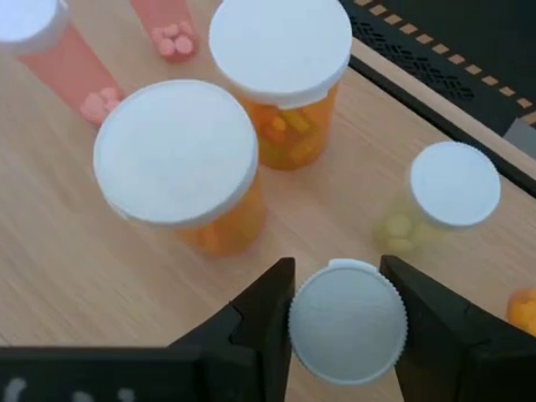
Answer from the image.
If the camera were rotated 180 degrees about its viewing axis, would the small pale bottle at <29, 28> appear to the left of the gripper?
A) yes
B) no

B

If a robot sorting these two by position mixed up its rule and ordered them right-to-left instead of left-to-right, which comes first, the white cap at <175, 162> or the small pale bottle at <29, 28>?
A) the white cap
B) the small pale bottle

A

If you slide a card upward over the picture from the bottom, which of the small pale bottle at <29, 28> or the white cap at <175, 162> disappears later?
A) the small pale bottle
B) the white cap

A

